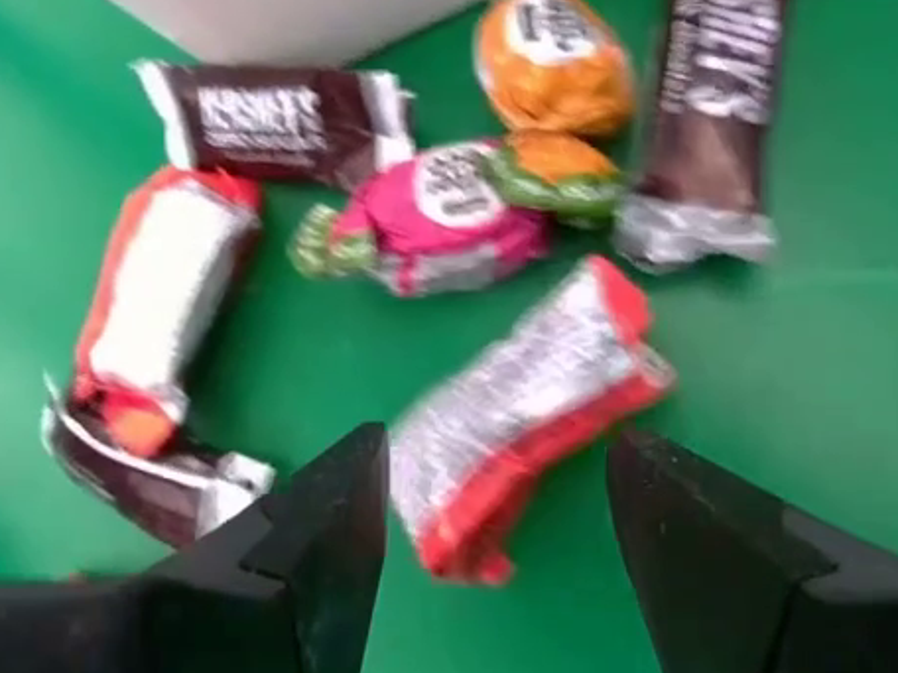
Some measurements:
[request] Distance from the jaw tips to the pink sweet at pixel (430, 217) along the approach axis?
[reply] 1.5 inches.
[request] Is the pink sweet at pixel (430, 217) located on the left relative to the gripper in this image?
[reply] Yes.
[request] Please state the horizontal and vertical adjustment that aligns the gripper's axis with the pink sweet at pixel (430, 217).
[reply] Left by 0.5 inches, up by 1.3 inches.
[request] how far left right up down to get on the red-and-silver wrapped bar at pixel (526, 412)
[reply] Right by 0.2 inches, up by 0.2 inches.
